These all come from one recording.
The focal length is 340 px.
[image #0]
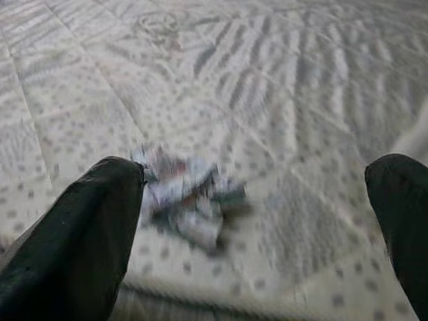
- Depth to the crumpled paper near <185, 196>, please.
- 25 cm
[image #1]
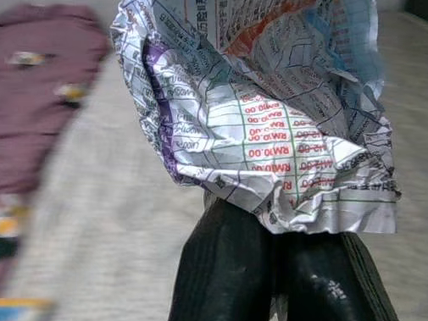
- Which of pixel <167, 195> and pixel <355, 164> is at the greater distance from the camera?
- pixel <167, 195>
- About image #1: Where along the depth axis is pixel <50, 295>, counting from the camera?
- 51 cm
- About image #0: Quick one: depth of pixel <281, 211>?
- 29 cm
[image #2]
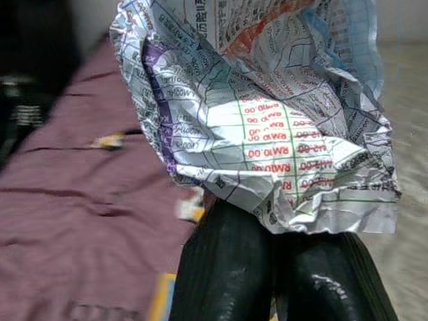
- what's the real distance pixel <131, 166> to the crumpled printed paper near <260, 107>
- 65 cm
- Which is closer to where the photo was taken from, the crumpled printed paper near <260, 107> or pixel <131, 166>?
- the crumpled printed paper near <260, 107>
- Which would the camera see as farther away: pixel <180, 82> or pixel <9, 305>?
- pixel <9, 305>
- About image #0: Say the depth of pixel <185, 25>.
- 62 cm
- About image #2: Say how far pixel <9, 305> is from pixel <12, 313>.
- 5 cm
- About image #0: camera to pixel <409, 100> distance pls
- 43 cm
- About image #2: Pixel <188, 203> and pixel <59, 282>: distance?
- 23 cm
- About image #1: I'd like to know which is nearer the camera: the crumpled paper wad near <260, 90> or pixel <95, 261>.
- the crumpled paper wad near <260, 90>
